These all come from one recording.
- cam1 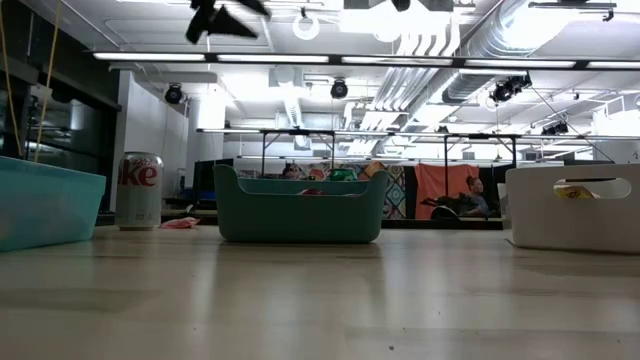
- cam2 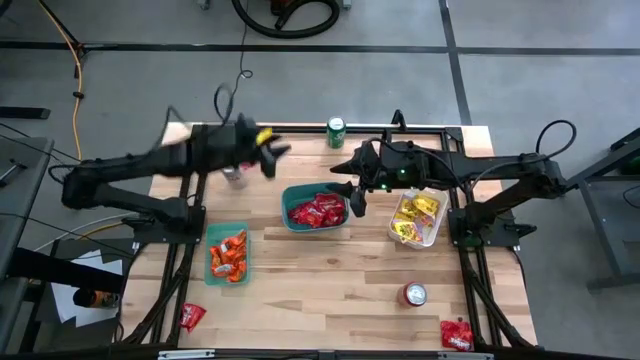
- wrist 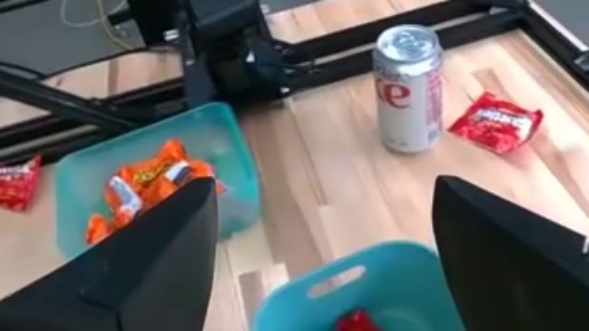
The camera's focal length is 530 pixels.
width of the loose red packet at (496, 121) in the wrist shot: 2.8in
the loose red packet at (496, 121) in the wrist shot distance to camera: 21.8in
